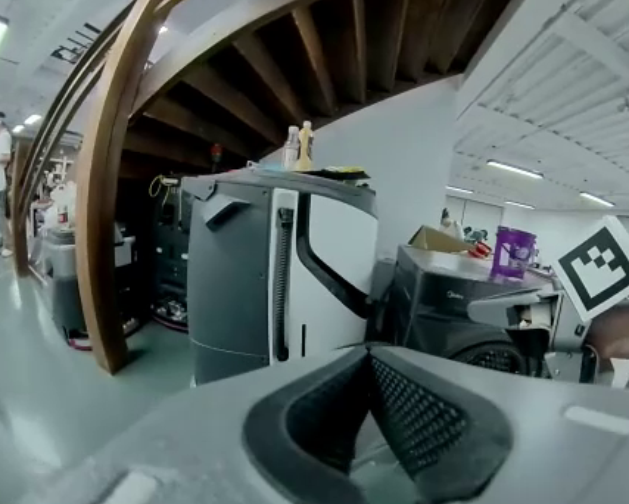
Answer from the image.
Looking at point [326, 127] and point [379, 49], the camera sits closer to point [379, 49].
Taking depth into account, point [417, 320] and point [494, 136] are 365 centimetres apart.
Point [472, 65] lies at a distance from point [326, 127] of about 142 centimetres.
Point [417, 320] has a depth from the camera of 56 centimetres.
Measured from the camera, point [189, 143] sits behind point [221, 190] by 74 centimetres.
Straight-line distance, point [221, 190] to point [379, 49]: 139 centimetres.
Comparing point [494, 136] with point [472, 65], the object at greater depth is point [494, 136].
